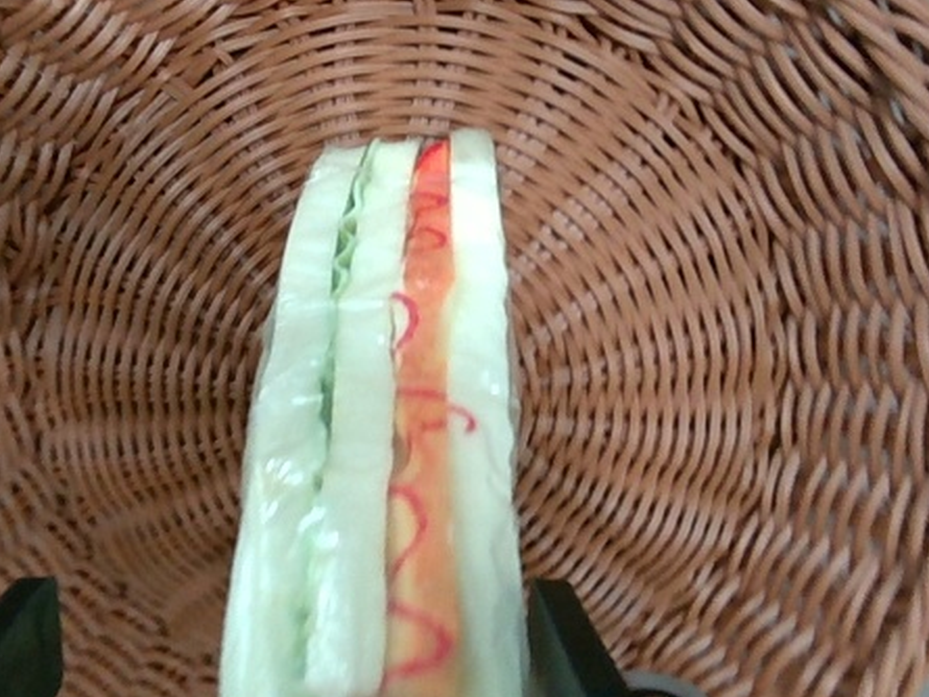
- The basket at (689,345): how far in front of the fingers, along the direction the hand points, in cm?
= 7.0
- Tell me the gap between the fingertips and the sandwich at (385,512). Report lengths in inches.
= 1.4
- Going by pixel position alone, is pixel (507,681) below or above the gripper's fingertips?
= below
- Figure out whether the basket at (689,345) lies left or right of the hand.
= right
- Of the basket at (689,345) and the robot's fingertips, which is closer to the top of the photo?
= the basket at (689,345)
